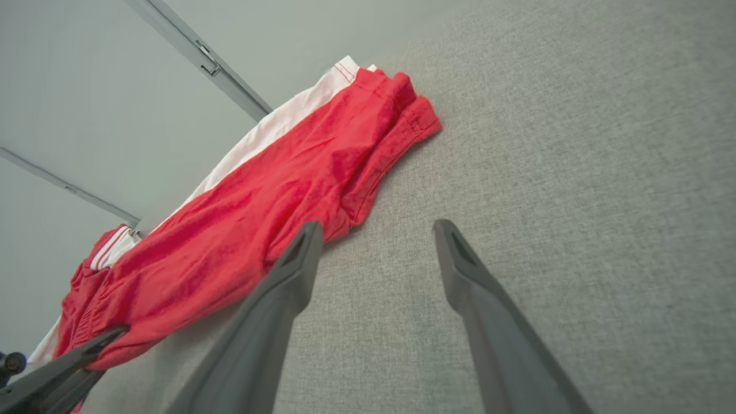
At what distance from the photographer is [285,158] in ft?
0.815

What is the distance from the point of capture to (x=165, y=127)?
794 millimetres

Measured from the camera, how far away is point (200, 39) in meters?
0.616

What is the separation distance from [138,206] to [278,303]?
1372 millimetres

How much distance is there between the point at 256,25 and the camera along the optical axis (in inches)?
23.08

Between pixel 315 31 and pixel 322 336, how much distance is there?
0.619 metres

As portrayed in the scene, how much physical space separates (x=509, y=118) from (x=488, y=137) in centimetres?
1.6

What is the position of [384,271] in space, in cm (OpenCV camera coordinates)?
(1.0, 3.4, 14.8)

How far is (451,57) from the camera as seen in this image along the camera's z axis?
220mm

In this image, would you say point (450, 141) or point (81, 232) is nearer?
point (450, 141)

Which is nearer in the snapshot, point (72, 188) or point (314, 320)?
point (314, 320)

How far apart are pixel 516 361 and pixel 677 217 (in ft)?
0.300

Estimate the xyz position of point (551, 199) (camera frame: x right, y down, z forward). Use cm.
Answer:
(8.0, -0.2, 12.1)

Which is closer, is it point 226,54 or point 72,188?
point 226,54

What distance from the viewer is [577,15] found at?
173mm

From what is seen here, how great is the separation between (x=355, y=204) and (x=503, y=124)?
0.096 m

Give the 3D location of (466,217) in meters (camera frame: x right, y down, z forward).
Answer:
(0.049, 0.006, 0.138)

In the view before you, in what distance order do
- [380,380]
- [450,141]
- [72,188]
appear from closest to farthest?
[380,380], [450,141], [72,188]

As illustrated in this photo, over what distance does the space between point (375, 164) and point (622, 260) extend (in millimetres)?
125

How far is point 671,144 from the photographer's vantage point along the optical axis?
0.348 feet

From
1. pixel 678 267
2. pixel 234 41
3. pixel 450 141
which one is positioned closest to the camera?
pixel 678 267

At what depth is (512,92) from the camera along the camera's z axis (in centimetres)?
16.5

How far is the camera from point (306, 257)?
85 mm
